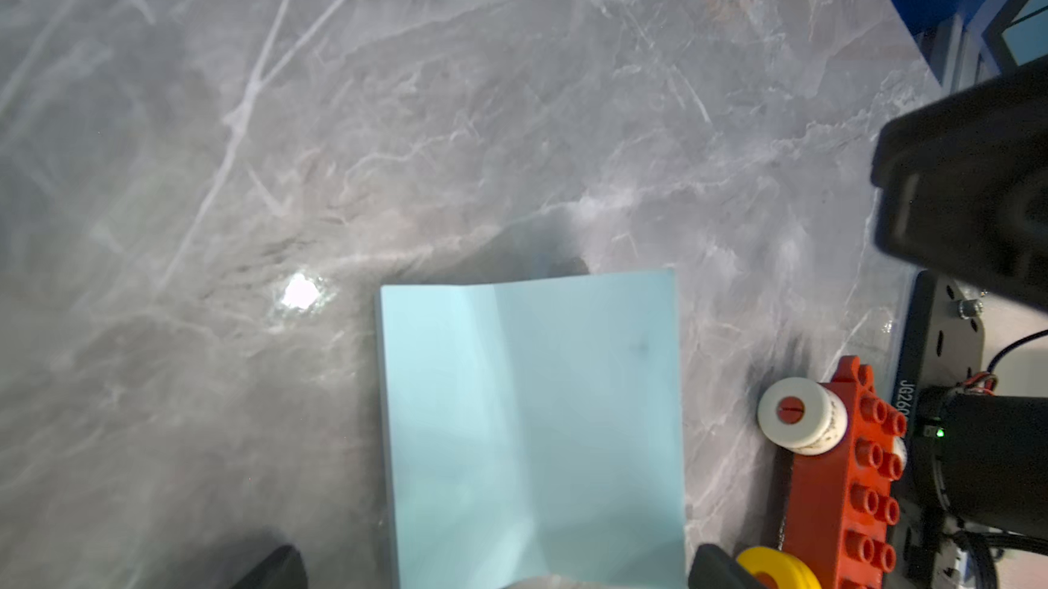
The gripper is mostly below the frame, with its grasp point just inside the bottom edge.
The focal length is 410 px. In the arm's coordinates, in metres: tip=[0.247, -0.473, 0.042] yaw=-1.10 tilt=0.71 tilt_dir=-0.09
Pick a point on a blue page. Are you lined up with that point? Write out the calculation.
Blue page: at (531, 385)
Going straight down, the gripper lands at: (478, 546)
Offset right in the image ~ 0.012 m
Offset up in the image ~ 0.040 m
Image right, in the arm's axes = (cos(yaw), sin(yaw)) = (cos(-1.10), sin(-1.10)) = (0.454, -0.891)
Image up, in the arm's axes = (-sin(yaw), cos(yaw)) = (0.891, 0.454)
Move = offset right * image right + offset up * image up = 0.012 * (0.454, -0.891) + 0.040 * (0.891, 0.454) = (0.041, 0.007) m
Goal = tip + move = (0.247, -0.473) + (0.041, 0.007) = (0.288, -0.466) m
Length of the move = sqrt(0.041**2 + 0.007**2) = 0.042 m
Lined up (within 0.02 m)? 0.042 >= 0.02, so no
